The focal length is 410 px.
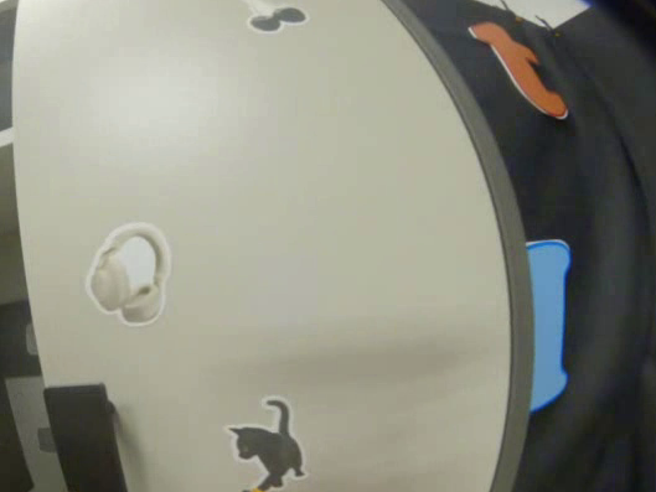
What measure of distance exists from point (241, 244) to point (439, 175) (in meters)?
0.109

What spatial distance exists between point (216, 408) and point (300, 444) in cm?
4.6

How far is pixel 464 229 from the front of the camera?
0.640ft

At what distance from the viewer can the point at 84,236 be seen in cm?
16.3

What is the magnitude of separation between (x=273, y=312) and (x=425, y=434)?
105 millimetres

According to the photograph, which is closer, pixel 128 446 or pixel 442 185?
pixel 128 446

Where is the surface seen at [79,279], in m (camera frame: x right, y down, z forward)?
(-0.115, 0.014, 0.159)

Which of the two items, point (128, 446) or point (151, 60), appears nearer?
point (128, 446)

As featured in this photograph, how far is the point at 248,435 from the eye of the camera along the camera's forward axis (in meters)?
0.162

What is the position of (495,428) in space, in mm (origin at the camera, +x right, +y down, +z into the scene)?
(102, 98, 184)

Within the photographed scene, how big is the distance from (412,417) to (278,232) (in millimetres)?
118

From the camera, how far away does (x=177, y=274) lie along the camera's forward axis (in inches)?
6.62

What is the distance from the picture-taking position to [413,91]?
0.205 m

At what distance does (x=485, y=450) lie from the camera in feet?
0.597

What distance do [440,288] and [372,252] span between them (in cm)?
3.9

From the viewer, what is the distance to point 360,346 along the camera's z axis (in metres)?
0.178

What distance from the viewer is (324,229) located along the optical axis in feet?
0.599

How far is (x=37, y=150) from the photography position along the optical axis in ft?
0.541

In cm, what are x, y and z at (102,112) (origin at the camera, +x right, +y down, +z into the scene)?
(-10.6, -8.6, 17.4)

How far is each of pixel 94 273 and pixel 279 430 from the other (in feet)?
0.404
